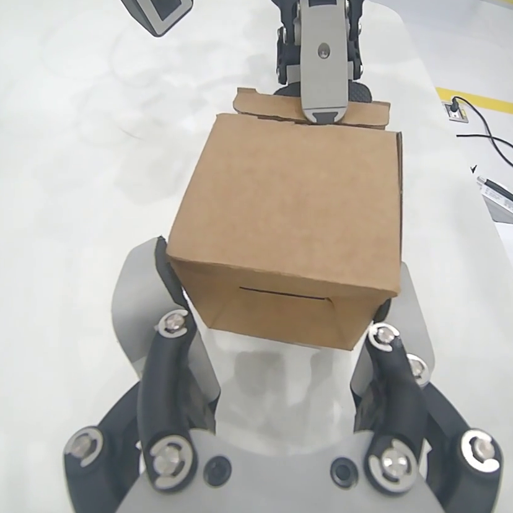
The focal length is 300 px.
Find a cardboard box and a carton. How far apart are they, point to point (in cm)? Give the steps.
Cardboard box: at (284, 308), depth ≈ 12.4 cm
Carton: at (289, 197), depth ≈ 11.3 cm
Gap in the image plane ≈ 4.4 cm
Depth gap = 12.4 − 11.3 = 1.1 cm
Total distance = √(gap in the image plane² + depth gap²) = √(4.4² + 1.1²) = 4.5 cm
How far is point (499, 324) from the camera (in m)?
0.206
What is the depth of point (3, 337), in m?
0.145
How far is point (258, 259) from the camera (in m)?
0.102
